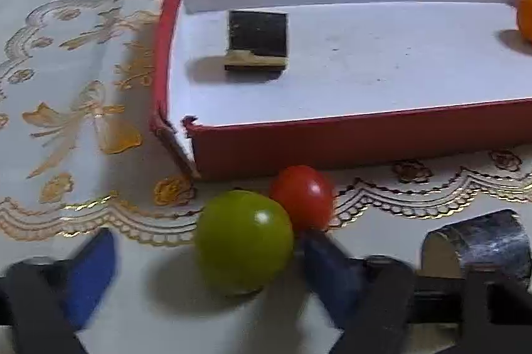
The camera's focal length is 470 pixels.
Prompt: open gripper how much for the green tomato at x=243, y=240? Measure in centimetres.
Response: roughly 3.2 cm

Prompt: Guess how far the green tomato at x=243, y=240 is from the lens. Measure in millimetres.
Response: Roughly 144 mm.

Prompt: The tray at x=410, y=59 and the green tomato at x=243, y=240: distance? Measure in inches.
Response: I'd say 7.6 in.

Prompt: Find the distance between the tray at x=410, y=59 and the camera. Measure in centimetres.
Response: Somewhere near 27.7 cm.

